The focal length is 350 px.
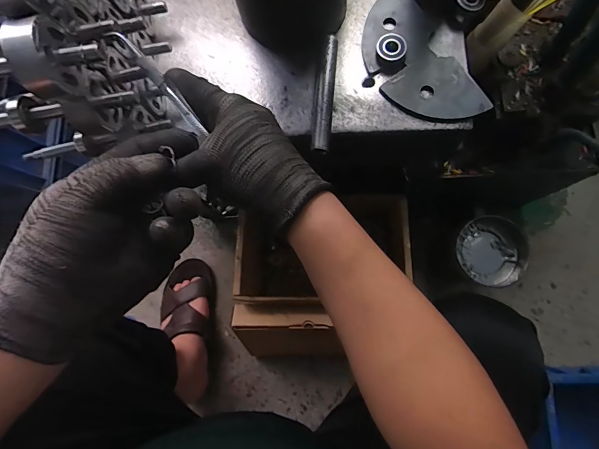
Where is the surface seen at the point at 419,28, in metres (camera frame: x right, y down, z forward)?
(0.147, -0.238, 0.415)

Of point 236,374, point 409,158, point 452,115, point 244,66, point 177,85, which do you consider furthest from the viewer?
point 236,374

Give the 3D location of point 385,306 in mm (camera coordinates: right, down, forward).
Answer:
(66, 62, 260)

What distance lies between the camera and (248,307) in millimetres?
657

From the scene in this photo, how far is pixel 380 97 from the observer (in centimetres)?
40.8

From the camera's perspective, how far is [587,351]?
0.721 metres

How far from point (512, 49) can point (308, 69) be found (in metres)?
0.312

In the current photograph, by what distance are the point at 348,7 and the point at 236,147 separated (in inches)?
11.51

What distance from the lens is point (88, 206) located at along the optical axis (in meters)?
0.222

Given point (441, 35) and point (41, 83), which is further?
point (441, 35)

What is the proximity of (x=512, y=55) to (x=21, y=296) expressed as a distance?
0.612 metres

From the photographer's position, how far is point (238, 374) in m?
0.807

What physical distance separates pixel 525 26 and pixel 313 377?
77.7 cm

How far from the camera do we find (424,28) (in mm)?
415

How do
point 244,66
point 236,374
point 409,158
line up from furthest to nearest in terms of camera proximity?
point 236,374 → point 409,158 → point 244,66

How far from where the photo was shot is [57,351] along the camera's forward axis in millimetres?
244

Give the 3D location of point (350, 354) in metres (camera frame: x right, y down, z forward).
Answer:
(0.043, 0.107, 0.282)

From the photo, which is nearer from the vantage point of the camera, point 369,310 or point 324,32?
point 369,310

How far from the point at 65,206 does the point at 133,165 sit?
0.045 metres

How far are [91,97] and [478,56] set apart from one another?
1.536ft

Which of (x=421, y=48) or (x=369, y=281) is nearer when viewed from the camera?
(x=369, y=281)

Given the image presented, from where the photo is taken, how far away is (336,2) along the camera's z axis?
15.31 inches

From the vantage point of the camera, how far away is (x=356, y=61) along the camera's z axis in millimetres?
420
